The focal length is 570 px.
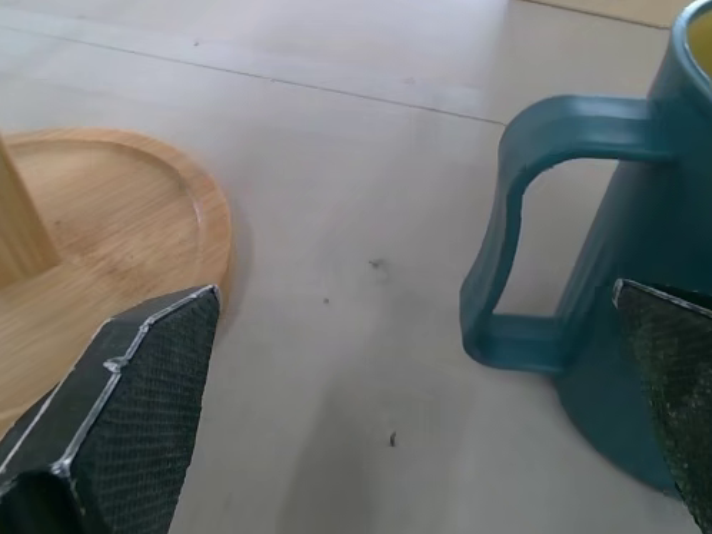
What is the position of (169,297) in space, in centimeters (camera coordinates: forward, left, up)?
(8.8, 2.9, -0.5)

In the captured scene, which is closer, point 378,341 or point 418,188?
point 378,341

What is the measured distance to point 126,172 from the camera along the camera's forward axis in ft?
0.629

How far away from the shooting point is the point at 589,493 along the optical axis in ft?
0.436

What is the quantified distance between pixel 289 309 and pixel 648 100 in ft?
0.347

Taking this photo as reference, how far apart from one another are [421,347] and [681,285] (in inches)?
2.74

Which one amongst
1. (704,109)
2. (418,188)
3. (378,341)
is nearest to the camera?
(704,109)

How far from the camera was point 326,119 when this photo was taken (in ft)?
0.769

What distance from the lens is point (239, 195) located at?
0.201 metres

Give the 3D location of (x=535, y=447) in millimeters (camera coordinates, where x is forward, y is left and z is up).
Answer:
(140, -44, -44)

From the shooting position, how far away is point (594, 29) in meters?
0.302

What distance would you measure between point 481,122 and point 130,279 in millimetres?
155

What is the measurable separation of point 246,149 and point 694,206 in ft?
0.525

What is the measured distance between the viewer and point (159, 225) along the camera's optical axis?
17.6 centimetres

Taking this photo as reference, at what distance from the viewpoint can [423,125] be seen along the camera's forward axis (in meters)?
0.235

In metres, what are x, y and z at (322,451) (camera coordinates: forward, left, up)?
(0.138, 0.008, -0.044)

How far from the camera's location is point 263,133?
225 mm

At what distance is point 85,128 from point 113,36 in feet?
0.307

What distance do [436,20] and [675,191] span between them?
23.2cm

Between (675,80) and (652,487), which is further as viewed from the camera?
(652,487)

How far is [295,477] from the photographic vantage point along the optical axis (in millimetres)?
133

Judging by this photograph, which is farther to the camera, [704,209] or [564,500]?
[564,500]

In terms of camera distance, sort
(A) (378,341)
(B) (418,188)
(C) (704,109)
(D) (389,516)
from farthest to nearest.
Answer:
(B) (418,188) > (A) (378,341) > (D) (389,516) > (C) (704,109)
